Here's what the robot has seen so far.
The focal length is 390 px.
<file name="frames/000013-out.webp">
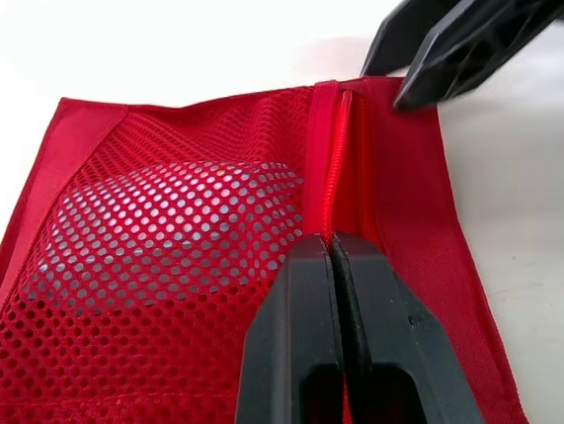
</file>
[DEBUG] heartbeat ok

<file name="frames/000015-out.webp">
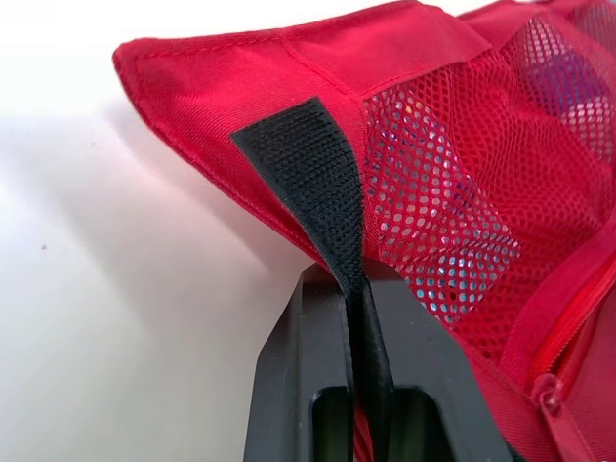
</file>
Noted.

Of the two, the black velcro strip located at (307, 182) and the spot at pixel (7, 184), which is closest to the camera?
the black velcro strip located at (307, 182)
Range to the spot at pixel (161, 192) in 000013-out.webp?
approximately 12.4 centimetres
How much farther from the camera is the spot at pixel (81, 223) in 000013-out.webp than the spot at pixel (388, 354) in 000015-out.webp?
6.3 centimetres
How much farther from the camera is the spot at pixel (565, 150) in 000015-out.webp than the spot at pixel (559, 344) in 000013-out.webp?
5.3 centimetres
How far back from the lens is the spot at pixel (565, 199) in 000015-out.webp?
approximately 14.7 centimetres
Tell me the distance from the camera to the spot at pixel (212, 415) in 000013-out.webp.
approximately 9.4 centimetres
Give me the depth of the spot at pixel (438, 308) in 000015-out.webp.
approximately 10.8 centimetres
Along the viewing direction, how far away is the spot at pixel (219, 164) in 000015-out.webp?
approximately 8.8 centimetres
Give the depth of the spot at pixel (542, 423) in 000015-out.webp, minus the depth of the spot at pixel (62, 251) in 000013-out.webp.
-2.2 centimetres
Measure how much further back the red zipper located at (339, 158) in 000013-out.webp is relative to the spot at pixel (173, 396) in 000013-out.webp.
approximately 2.8 centimetres
